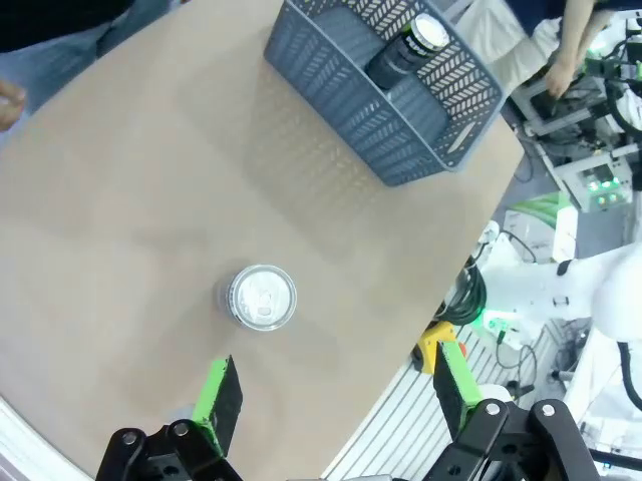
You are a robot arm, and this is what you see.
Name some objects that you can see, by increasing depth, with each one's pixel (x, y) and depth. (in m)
black can: [422, 38], 0.341 m
gray plastic basket: [428, 124], 0.449 m

